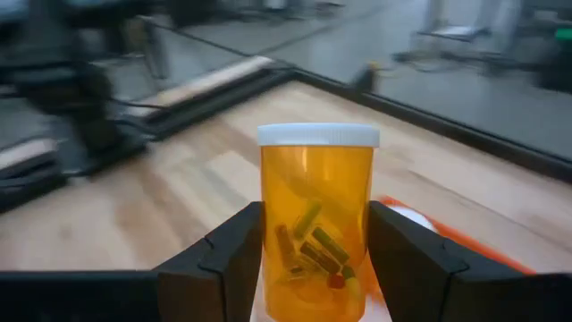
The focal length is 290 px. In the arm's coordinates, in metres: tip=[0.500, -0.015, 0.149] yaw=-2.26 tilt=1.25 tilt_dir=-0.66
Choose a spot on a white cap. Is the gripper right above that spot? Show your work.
White cap: pixel (342, 134)
Going straight down, the gripper lands at: (315, 212)
Offset right in the image ≈ 0.008 m
Offset up in the image ≈ -0.001 m
Image right, in the arm's axes = (cos(yaw), sin(yaw)) = (cos(-2.26), sin(-2.26)) = (-0.636, -0.772)
Image up, in the arm's axes = (-sin(yaw), cos(yaw)) = (0.772, -0.636)
Move = offset right × image right + offset up × image up = 0.008 × (-0.636, -0.772) + (-0.001) × (0.772, -0.636) = (-0.006, -0.006) m
Goal = tip + move = (0.500, -0.015) + (-0.006, -0.006) = (0.494, -0.021) m
Distance to move = √((-0.006)² + (-0.006)²) = 0.008 m
Lined up (within 0.02 m)? 0.008 < 0.02, so yes
